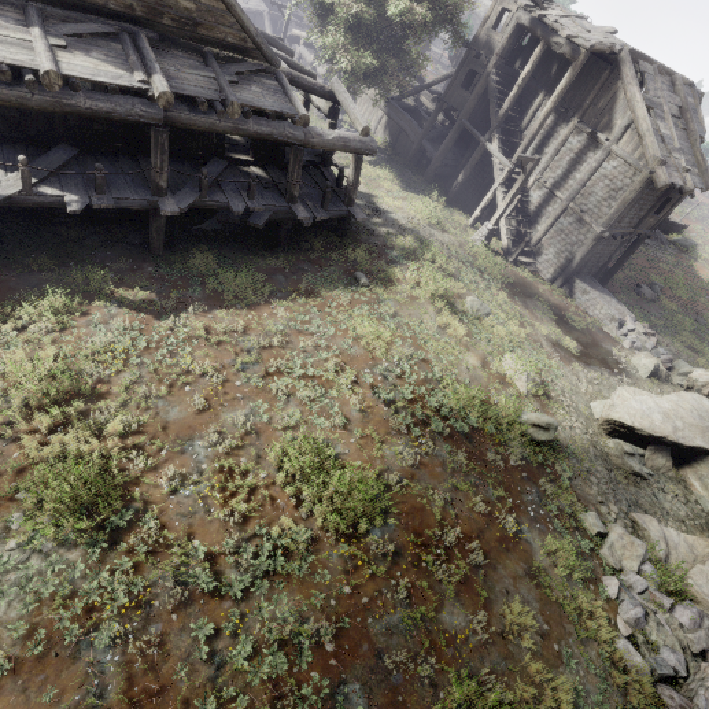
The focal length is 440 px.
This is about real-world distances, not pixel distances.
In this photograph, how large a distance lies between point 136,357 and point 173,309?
2000 mm

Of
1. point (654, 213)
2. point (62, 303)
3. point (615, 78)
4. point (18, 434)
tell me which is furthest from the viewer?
point (654, 213)

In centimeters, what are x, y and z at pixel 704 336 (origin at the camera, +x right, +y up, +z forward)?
(2070, 102, 2598)

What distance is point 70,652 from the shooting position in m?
5.75

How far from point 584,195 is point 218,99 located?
17958mm

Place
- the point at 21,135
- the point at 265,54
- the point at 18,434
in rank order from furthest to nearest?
1. the point at 265,54
2. the point at 21,135
3. the point at 18,434

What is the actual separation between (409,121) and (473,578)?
92.3ft

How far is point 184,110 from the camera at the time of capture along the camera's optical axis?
448 inches

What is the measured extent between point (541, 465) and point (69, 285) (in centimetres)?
1297

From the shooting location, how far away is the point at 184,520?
752cm

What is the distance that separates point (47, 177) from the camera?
1108 centimetres

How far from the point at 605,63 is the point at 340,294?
17.9m

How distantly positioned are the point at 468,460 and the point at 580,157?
18922 millimetres

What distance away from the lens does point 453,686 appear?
6423mm

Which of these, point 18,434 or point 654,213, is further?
point 654,213

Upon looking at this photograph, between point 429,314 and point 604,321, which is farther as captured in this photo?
point 604,321

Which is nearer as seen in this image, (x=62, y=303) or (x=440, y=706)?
(x=440, y=706)

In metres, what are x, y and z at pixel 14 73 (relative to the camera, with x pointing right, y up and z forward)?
(-8.25, 6.80, 10.80)

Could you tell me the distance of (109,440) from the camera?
836 cm

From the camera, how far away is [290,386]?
33.9ft

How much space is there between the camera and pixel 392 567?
772 centimetres

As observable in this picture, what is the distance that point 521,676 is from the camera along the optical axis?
6.89m

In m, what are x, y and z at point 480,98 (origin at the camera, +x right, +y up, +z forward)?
(6.82, 13.83, 24.03)
